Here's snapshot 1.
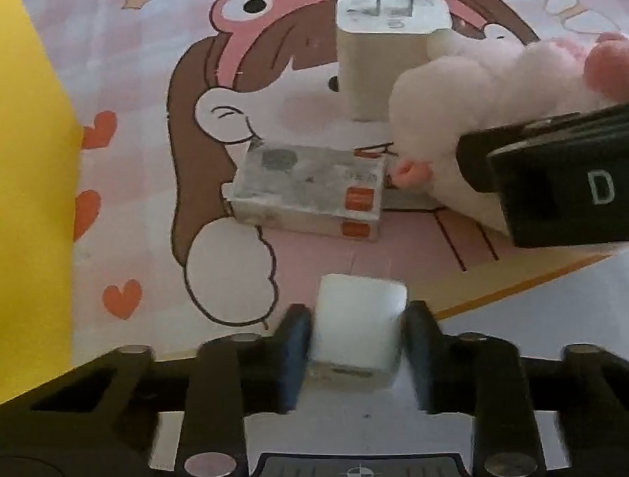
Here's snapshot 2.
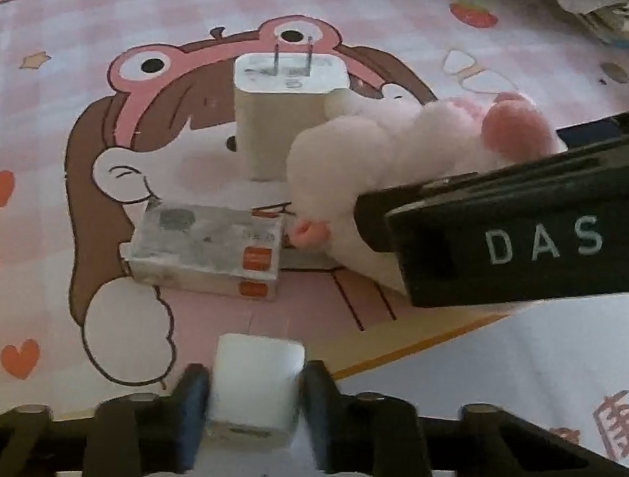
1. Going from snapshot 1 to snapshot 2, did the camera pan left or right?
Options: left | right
right
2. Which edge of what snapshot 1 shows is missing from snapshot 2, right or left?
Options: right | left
left
